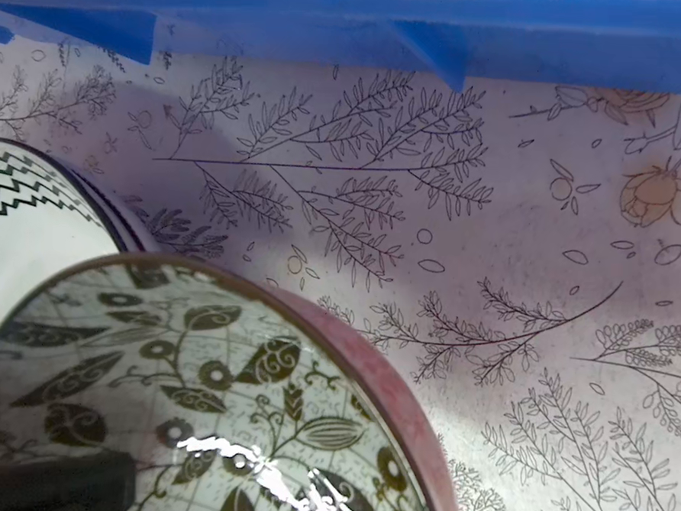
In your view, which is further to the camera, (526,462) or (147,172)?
(147,172)

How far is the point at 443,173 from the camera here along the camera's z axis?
0.20 metres

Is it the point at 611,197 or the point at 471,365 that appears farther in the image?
the point at 471,365

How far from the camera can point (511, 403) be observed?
0.601 feet

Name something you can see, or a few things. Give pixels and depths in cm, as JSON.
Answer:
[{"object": "patterned bowl", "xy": [237, 475], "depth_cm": 15.1}]

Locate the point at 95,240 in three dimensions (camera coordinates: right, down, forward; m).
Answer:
(-0.108, -0.005, 0.268)

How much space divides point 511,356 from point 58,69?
0.27m

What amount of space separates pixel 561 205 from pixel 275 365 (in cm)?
11.1

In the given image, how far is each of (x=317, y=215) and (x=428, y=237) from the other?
0.05 meters

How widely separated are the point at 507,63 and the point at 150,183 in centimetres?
18.7

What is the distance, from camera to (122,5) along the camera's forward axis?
0.496 feet

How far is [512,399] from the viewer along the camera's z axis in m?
0.18

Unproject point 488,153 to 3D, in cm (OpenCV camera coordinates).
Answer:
(5.7, -3.6, 18.9)

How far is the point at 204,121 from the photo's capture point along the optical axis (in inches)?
10.29

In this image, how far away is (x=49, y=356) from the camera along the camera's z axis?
5.07 inches

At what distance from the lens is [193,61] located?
0.26m

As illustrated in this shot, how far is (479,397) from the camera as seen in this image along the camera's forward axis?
0.19 metres

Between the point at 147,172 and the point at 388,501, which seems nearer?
the point at 388,501
